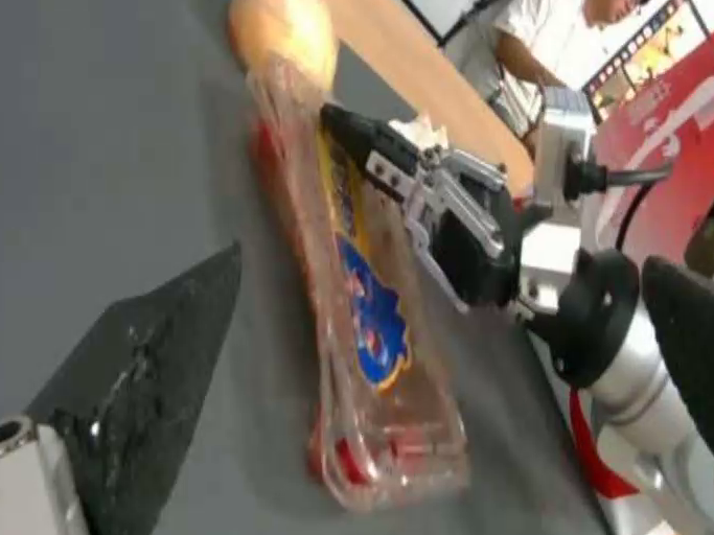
Query: What's the distance to pixel x=52, y=48 from the camera position?
A: 0.07 metres
B: 0.25 metres
C: 0.46 metres
D: 0.13 metres
Result: B
Query: From this vantage point, how far off is pixel x=297, y=305?
A: 0.20 metres
B: 0.29 metres
C: 0.13 metres
D: 0.43 metres
Result: B
Query: Work out how far pixel x=374, y=413 is from the camera's viewpoint.
A: 0.44 metres
B: 0.24 metres
C: 0.13 metres
D: 0.82 metres
Result: B
Query: Distance of pixel x=531, y=403 from the lens?
A: 0.12 metres
B: 0.06 metres
C: 0.46 metres
D: 0.23 metres
Result: C
Query: Please give distance of pixel x=531, y=403 from pixel x=52, y=48.
A: 0.11 metres
B: 0.06 metres
C: 0.41 metres
D: 0.21 metres
Result: C
Query: What depth would a depth sensor at the camera report for pixel x=383, y=525?
A: 2.49 metres
B: 1.18 metres
C: 0.26 metres
D: 0.56 metres
Result: C
Query: 1.6 metres: is pixel x=508, y=47 farther than that from the camera?
A: Yes
B: No
Result: A
